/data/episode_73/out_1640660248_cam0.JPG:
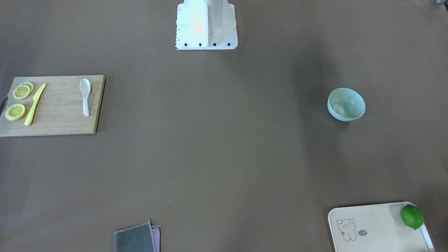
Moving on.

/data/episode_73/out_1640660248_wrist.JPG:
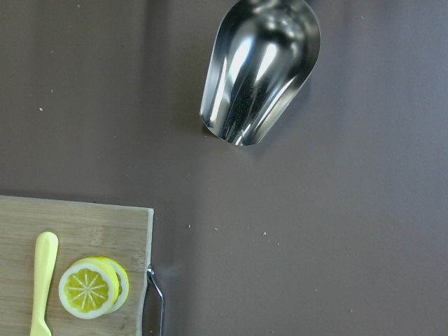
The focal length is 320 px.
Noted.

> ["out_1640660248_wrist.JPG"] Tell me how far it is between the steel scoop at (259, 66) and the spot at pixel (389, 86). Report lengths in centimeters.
Around 14.0 centimeters
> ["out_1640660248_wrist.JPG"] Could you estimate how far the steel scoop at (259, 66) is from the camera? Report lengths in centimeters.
Around 31.9 centimeters
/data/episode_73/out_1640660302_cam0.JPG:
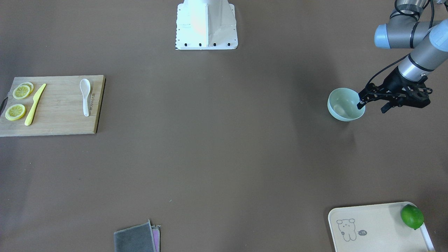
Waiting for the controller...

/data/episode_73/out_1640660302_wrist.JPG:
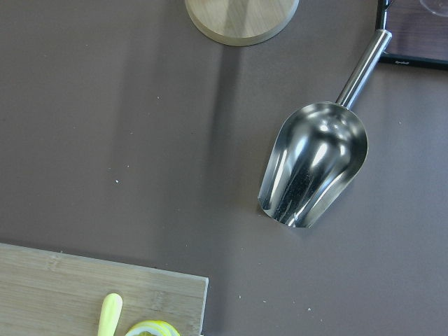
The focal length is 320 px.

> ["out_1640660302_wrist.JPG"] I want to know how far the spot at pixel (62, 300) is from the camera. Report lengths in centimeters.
Around 38.1 centimeters
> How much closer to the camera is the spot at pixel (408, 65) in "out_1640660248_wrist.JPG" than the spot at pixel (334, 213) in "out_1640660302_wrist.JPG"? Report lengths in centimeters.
5.1 centimeters
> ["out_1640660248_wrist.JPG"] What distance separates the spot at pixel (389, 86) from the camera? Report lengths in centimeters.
Around 33.8 centimeters
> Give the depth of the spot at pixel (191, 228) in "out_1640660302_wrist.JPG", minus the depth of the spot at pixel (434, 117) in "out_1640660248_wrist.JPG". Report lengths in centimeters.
6.0 centimeters
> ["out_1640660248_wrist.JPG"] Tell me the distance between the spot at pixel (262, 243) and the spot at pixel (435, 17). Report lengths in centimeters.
Around 29.9 centimeters
